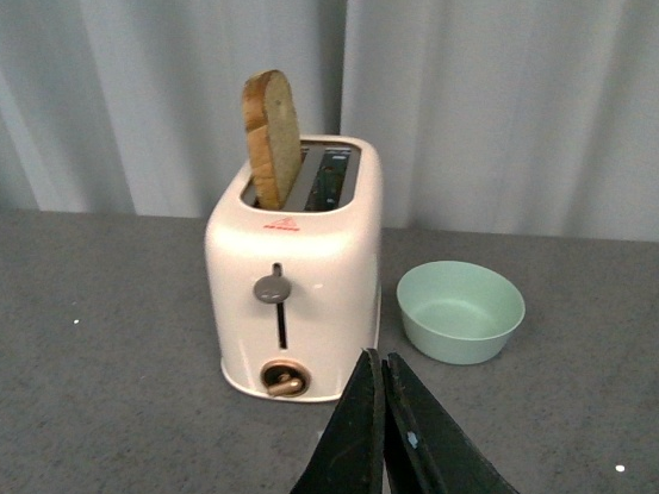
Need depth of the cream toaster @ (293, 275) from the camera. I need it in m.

around 0.312m

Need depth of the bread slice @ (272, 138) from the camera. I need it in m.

around 0.358m

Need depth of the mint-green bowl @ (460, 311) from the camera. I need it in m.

around 0.502m

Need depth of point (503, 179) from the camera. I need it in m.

around 0.615m

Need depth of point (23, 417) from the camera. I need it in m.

around 0.384m

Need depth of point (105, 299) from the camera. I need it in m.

around 0.525m

